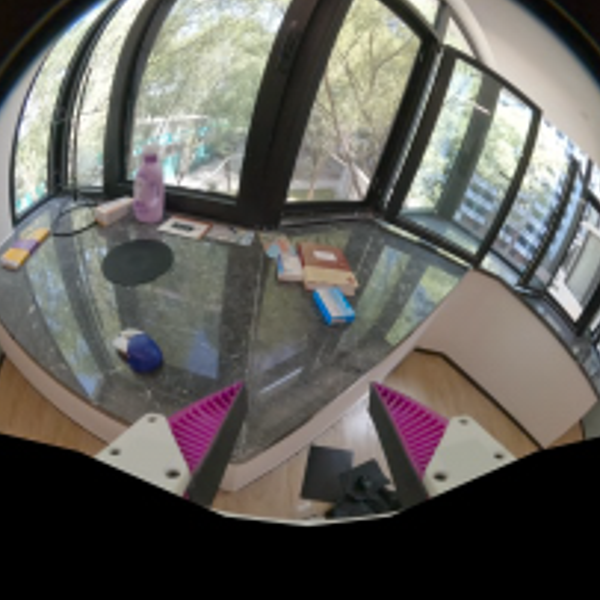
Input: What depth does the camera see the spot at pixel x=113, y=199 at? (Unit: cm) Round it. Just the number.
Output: 80
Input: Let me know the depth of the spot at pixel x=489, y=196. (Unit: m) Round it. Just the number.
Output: 1.03
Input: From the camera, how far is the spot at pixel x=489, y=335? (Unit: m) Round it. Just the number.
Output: 1.56
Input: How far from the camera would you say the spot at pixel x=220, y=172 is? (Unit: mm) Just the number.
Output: 798
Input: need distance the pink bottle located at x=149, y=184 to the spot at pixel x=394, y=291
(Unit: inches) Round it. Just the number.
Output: 35
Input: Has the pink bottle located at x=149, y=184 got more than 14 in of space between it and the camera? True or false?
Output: True
